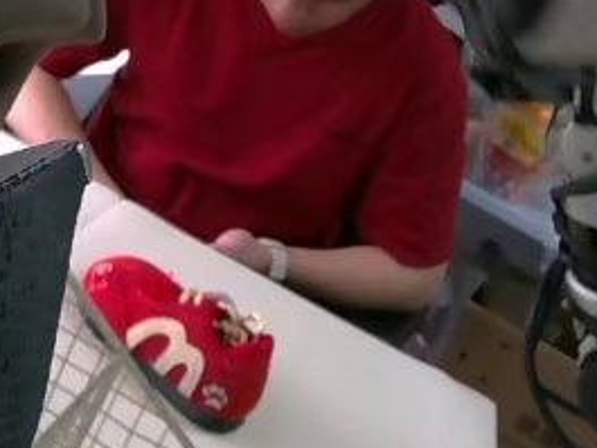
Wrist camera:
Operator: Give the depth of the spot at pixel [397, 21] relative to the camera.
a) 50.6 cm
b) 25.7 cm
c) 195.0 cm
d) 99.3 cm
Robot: d
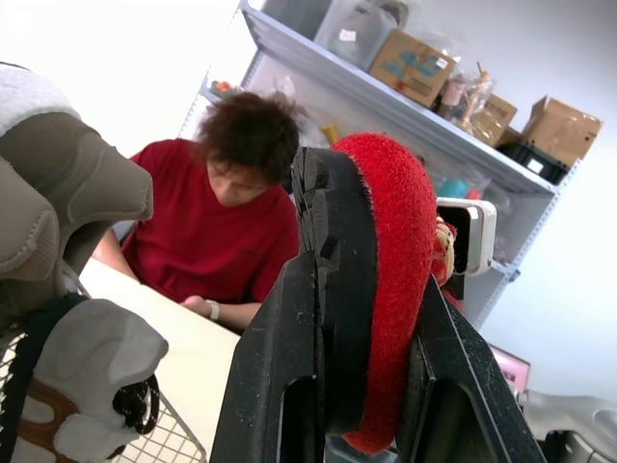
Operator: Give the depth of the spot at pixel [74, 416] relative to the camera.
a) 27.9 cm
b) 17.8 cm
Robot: b
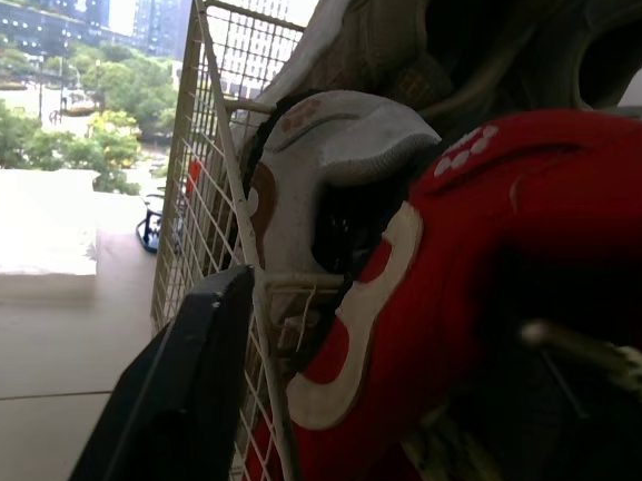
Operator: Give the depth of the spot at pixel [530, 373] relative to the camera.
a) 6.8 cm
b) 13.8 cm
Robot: a
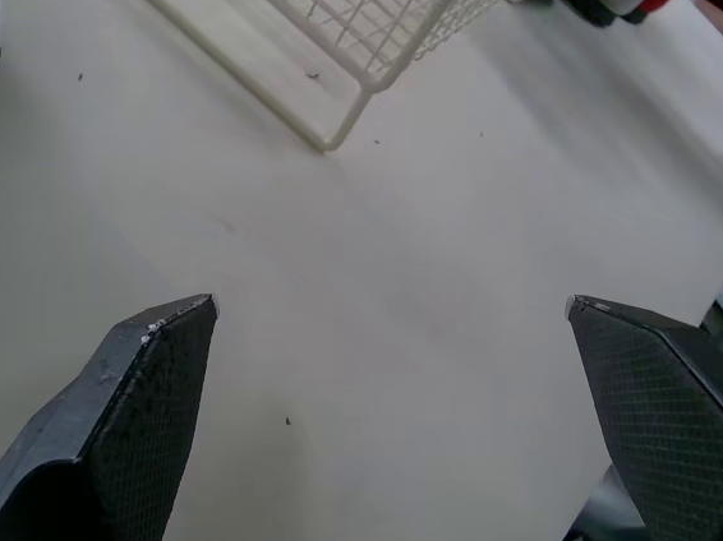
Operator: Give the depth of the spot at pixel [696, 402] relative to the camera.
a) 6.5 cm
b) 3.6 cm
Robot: a
